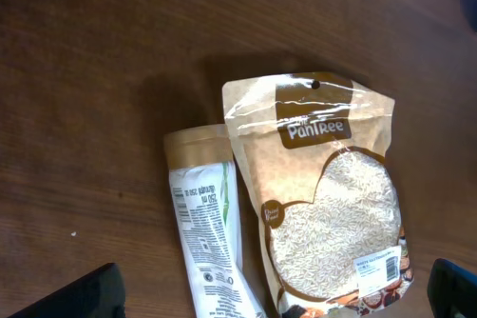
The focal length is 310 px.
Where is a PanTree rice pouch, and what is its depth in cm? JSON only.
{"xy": [308, 121], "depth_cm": 27.3}
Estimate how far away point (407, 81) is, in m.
0.323
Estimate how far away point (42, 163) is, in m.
0.223
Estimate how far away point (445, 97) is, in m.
0.338
